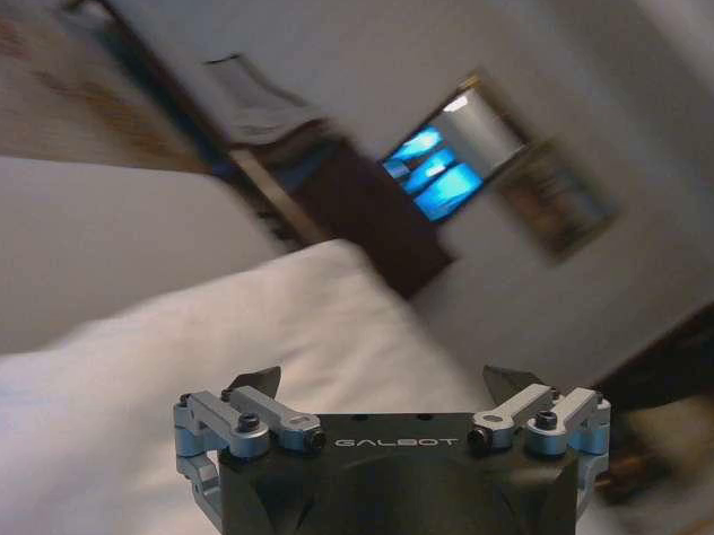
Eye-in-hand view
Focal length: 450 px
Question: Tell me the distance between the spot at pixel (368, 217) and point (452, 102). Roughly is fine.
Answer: Around 1.1 meters.

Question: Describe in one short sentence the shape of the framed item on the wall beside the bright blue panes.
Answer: It is rectangular.

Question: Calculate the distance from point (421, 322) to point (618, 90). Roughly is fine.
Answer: Around 2.2 meters.

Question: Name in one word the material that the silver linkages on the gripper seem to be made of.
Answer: Metal

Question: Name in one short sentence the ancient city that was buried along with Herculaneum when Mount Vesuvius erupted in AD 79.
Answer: The city was Pompeii.

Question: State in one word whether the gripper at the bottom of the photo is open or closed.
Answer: Open

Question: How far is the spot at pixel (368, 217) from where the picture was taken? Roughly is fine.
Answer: Around 3.1 meters.

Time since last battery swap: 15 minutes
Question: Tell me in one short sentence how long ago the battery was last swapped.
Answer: The battery was last swapped 15 minutes ago.

